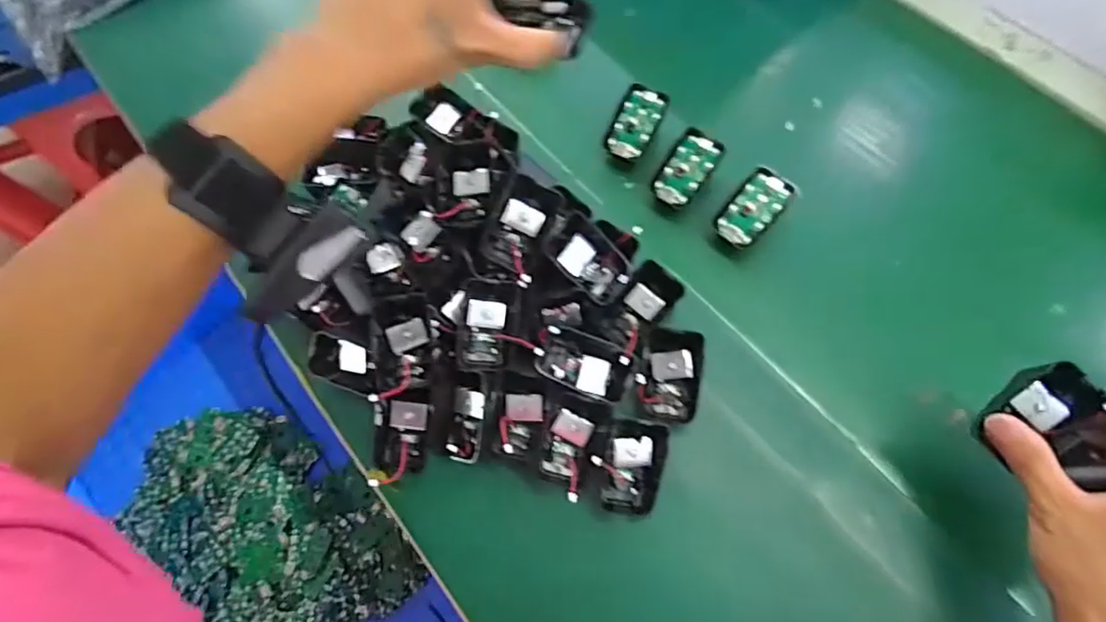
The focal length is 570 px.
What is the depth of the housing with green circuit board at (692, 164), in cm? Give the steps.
Opposite edges: (708, 136), (663, 205)
True size: about 7.3 cm
Size in the image = sqrt((708 - 663)^2 + (205 - 136)^2) = 82 px
Distance from the camera = focal length * true size / size in the image = 570 * 7.3 / 82 = 50.7 cm
